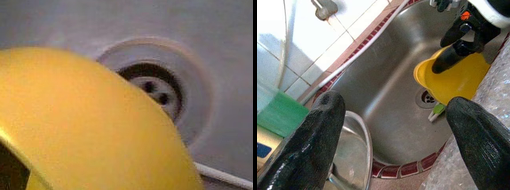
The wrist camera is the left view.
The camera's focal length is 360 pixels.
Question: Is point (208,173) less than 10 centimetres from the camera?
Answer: no

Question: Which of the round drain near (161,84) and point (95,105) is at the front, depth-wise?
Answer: The closer one is point (95,105).

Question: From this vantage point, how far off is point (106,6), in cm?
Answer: About 24.7 centimetres.

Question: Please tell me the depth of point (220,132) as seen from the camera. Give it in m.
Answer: Close to 0.206 metres.

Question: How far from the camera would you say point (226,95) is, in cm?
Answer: I'd estimate 21.6 centimetres.

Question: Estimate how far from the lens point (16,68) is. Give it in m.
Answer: Roughly 0.076 metres.

